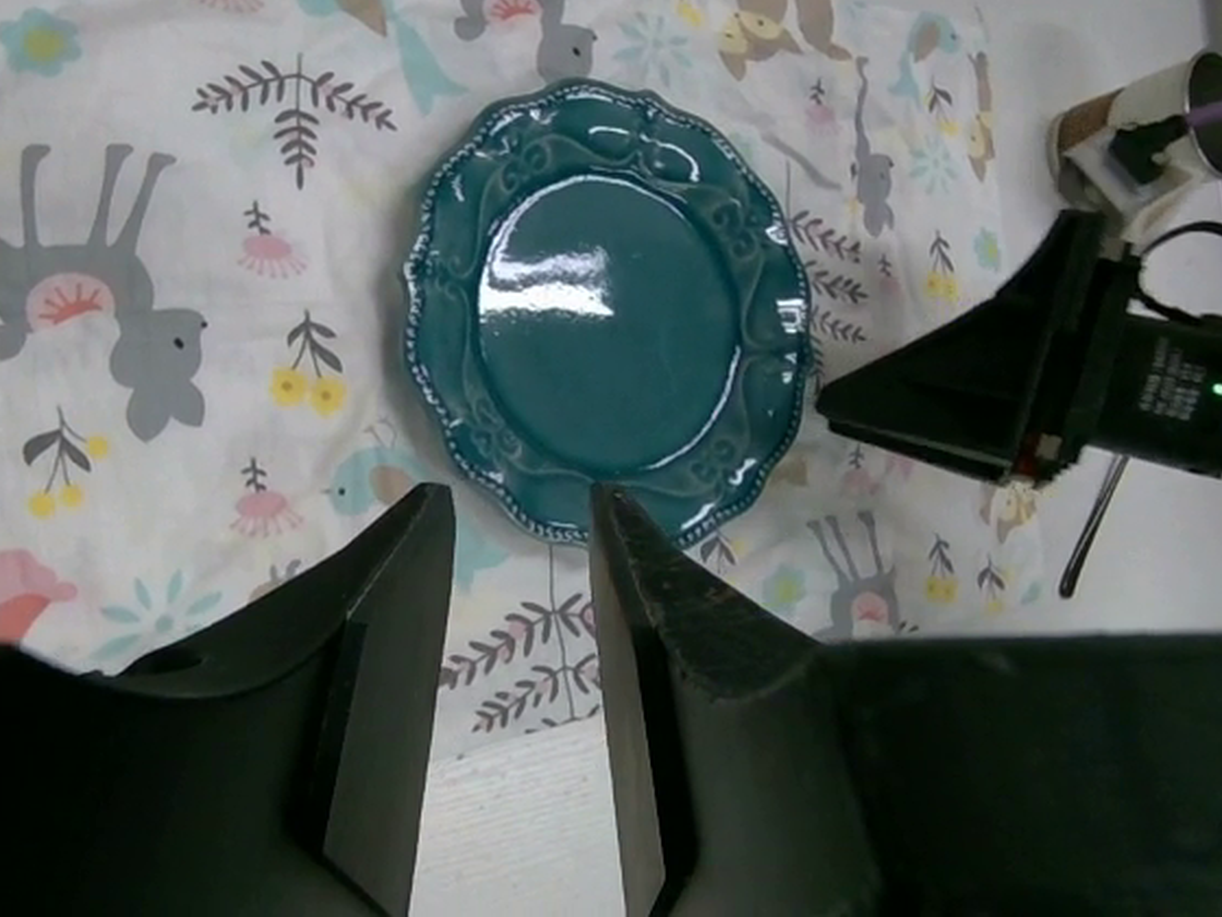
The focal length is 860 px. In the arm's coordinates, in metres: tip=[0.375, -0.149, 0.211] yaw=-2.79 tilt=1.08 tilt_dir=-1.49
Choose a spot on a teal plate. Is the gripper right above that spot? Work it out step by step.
Teal plate: at (609, 295)
Going straight down, the gripper lands at: (309, 507)
Offset right in the picture ≈ 0.127 m
Offset up in the picture ≈ 0.093 m
Picture right, in the arm's axes = (cos(yaw), sin(yaw)) = (cos(-2.79), sin(-2.79)) = (-0.939, -0.344)
Picture up, in the arm's axes = (-sin(yaw), cos(yaw)) = (0.344, -0.939)
Move = offset right × picture right + offset up × picture up = 0.127 × (-0.939, -0.344) + 0.093 × (0.344, -0.939) = (-0.087, -0.131) m
Goal = tip + move = (0.375, -0.149) + (-0.087, -0.131) = (0.288, -0.280) m
Distance to move = √((-0.087)² + (-0.131)²) = 0.157 m
Lined up (within 0.02 m)? 0.157 ≥ 0.02, so no
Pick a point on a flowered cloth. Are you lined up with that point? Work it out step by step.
Flowered cloth: at (173, 92)
Going straight down, the gripper lands at: (309, 507)
Offset right in the picture ≈ -0.055 m
Offset up in the picture ≈ 0.150 m
Picture right, in the arm's axes = (cos(yaw), sin(yaw)) = (cos(-2.79), sin(-2.79)) = (-0.939, -0.344)
Picture up, in the arm's axes = (-sin(yaw), cos(yaw)) = (0.344, -0.939)
Move = offset right × picture right + offset up × picture up = -0.055 × (-0.939, -0.344) + 0.150 × (0.344, -0.939) = (0.103, -0.122) m
Goal = tip + move = (0.375, -0.149) + (0.103, -0.122) = (0.478, -0.271) m
Distance to move = √(0.103² + (-0.122)²) = 0.160 m
Lined up (within 0.02 m)? 0.160 ≥ 0.02, so no
